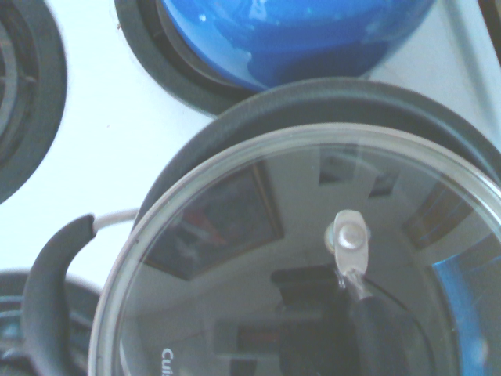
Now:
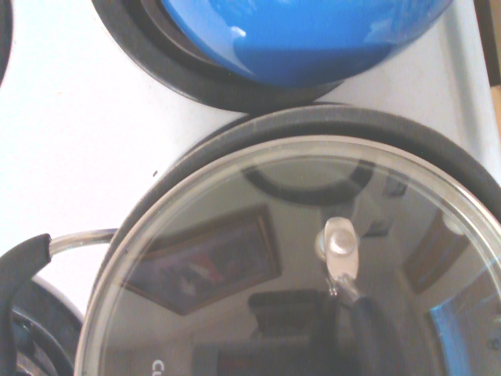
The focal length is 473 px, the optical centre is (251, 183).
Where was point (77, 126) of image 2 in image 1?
[124, 153]
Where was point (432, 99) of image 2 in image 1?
[447, 94]
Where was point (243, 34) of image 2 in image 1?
[253, 52]
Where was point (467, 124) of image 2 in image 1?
[485, 114]
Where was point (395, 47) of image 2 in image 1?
[388, 46]
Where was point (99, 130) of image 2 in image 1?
[143, 154]
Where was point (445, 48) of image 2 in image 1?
[454, 46]
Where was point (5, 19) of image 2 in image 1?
[61, 70]
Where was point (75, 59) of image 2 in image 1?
[119, 96]
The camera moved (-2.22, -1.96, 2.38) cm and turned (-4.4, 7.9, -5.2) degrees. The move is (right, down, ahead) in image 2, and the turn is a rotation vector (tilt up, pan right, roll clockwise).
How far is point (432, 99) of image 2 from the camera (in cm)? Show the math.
Match in image 1: (447, 94)
Lens distortion: small
Without the rotation = (447, 94) rotated by (4.4, -7.9, 5.2) degrees = (385, 76)
Parallax in x = 385 − 432 = -47 px
Pixels from centre = 385 − 251 = 134 px
Depth = (focal length × move right − pixels from centre × move ahead) ÷ parallax = (473 × (-2.22) − 134 × 2.38) ÷ (-47) = (-1050.06 − 318.92) ÷ (-47) = -1368.98 ÷ (-47) = 29.1 cm
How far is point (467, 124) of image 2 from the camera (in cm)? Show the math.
Match in image 1: (485, 114)
Lens distortion: small
Without the rotation = (485, 114) rotated by (4.4, -7.9, 5.2) degrees = (417, 99)
Parallax in x = 417 − 467 = -50 px
Pixels from centre = 417 − 251 = 166 px
Depth = (focal length × move right − pixels from centre × move ahead) ÷ parallax = (473 × (-2.22) − 166 × 2.38) ÷ (-50) = (-1050.06 − 395.08) ÷ (-50) = -1445.14 ÷ (-50) = 28.9 cm
